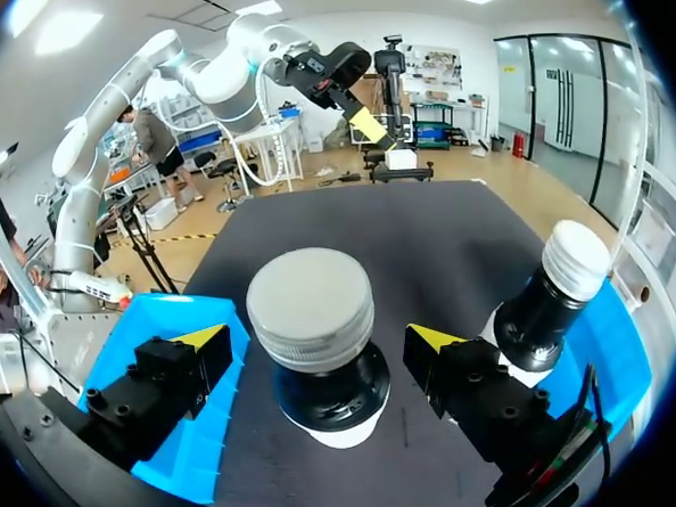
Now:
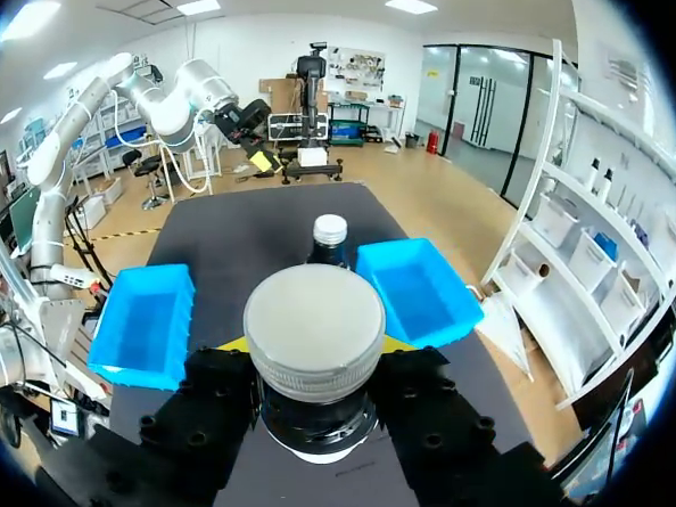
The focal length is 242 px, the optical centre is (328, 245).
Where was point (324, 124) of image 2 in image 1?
[409, 126]
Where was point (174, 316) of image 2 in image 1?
hidden
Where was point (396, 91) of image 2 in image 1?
[476, 90]
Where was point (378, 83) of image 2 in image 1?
[457, 82]
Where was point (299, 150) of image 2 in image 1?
[386, 153]
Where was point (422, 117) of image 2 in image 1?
[504, 119]
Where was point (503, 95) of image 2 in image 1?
[581, 88]
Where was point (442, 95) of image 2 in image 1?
[521, 92]
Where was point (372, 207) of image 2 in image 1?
[503, 214]
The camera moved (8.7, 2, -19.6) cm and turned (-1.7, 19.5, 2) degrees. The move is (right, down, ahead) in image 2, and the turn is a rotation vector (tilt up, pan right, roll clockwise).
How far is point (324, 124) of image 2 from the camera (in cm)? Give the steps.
Match in image 1: (409, 126)
Lens distortion: too large to triangulate
Depth ≈ 351.8 cm
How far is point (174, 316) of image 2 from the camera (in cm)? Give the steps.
Match in image 1: hidden, so can't triangulate
Depth ≈ 30.0 cm
